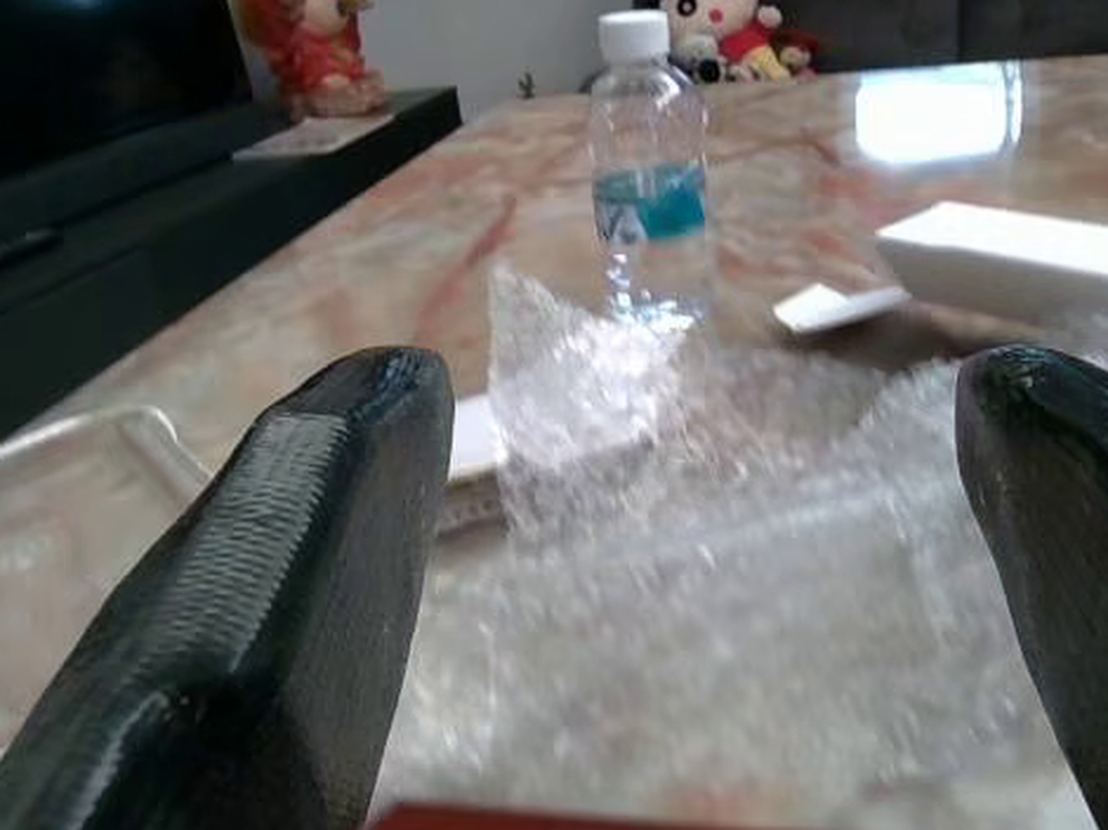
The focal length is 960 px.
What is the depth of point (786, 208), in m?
0.568
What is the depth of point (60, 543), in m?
0.307
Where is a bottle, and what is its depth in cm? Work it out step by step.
Position in the image: (647, 116)
Edges: (596, 172), (707, 167)
Size in the image = √((707 - 596)² + (172 - 167)²) = 111 px
Real size ≈ 4.6 cm
Distance = focal length · real size / size in the image = 960 · 4.6 / 111 = 39.8 cm
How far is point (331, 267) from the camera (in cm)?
56.6
